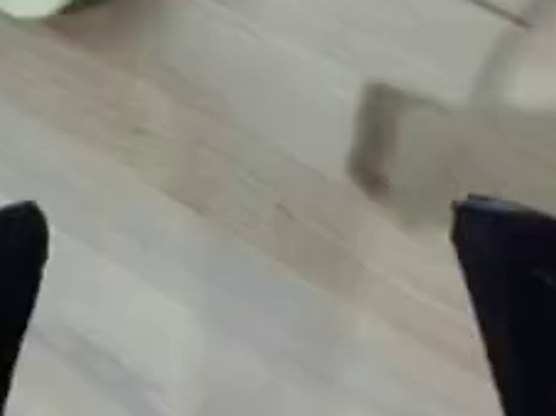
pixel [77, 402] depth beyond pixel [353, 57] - 10.2 centimetres
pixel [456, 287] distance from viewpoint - 36.7 centimetres
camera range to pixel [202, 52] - 38.7 centimetres
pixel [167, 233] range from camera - 41.7 centimetres
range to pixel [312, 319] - 39.6 centimetres
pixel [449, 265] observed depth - 36.6 centimetres
